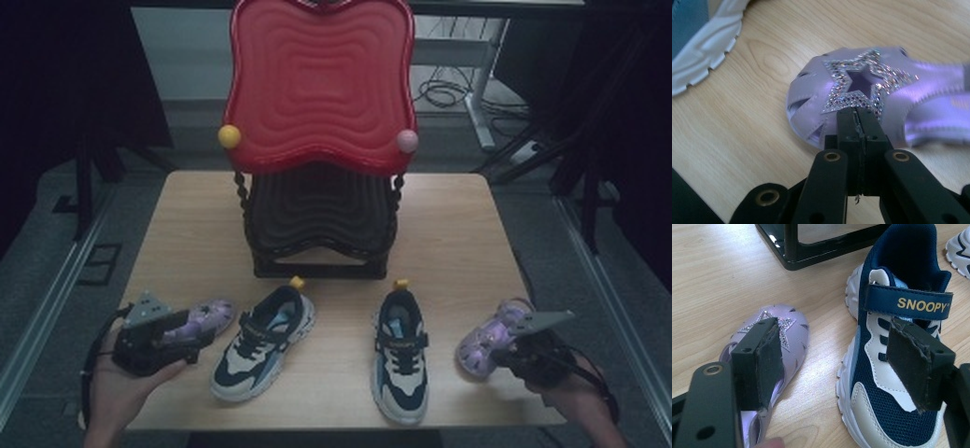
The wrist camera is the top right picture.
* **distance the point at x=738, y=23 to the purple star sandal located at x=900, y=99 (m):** 0.140
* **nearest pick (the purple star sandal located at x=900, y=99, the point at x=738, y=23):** purple star sandal located at x=900, y=99
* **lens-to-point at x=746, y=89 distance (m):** 0.161
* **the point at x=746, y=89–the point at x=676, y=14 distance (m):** 0.060
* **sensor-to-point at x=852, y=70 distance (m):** 0.117
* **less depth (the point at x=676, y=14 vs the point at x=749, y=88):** point at x=676, y=14
